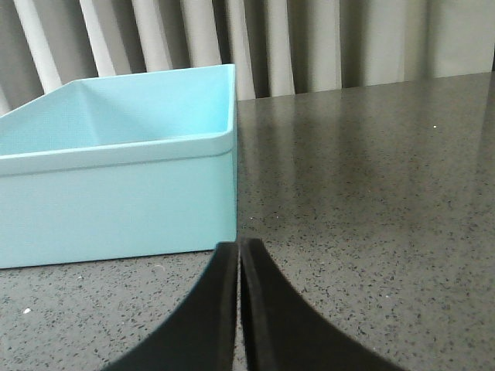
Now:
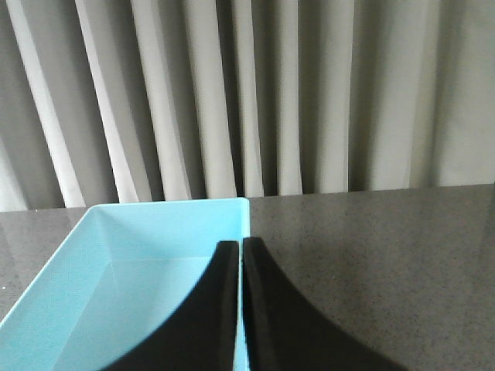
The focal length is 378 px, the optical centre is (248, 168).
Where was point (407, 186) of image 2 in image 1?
[401, 80]
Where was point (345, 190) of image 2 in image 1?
[338, 87]
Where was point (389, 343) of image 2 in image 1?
[382, 168]
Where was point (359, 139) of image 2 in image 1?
[351, 32]
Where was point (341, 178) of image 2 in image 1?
[334, 75]
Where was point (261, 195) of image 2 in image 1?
[252, 96]
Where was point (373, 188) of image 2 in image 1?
[367, 83]
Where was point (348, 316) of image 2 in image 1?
[340, 157]
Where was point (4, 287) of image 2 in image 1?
out of view
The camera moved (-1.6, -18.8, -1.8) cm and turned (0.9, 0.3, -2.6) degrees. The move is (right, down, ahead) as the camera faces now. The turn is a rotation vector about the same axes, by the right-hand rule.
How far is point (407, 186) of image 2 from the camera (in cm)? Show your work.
Same point in image 1: (401, 80)
Lens distortion: small
Without the rotation = (401, 80) rotated by (-0.9, -0.3, 2.6) degrees = (402, 93)
Shift in y = 93 - 186 = -93 px
Pixels from centre = 93 - 168 = -75 px
Depth = (focal length × move down - pixels from centre × move ahead) / shift = (378 × (-18.8) - (-75) × (-1.8)) / (-93) = (-7106.4 - 135) / (-93) = -7241.4 / (-93) = 77.9 cm
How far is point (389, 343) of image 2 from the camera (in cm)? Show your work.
Same point in image 1: (382, 168)
Lens distortion: small
Without the rotation = (382, 168) rotated by (-0.9, -0.3, 2.6) degrees = (380, 180)
Shift in y = 180 - 343 = -163 px
Pixels from centre = 180 - 168 = 12 px
Depth = (focal length × move down - pixels from centre × move ahead) / shift = (378 × (-18.8) - 12 × (-1.8)) / (-163) = (-7106.4 - (-21.6)) / (-163) = -7084.8 / (-163) = 43.5 cm
